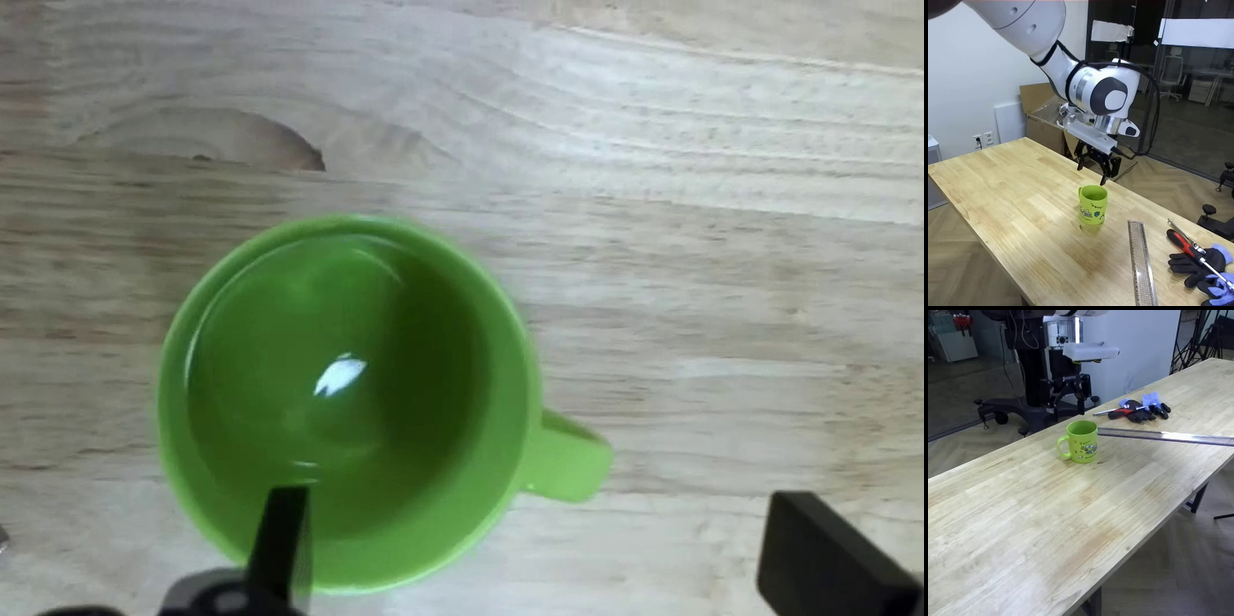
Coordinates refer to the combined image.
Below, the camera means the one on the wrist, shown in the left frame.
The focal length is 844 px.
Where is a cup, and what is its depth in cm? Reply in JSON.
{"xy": [356, 403], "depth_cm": 27.3}
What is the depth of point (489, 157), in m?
0.27
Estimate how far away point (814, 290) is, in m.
0.30
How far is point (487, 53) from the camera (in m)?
0.26
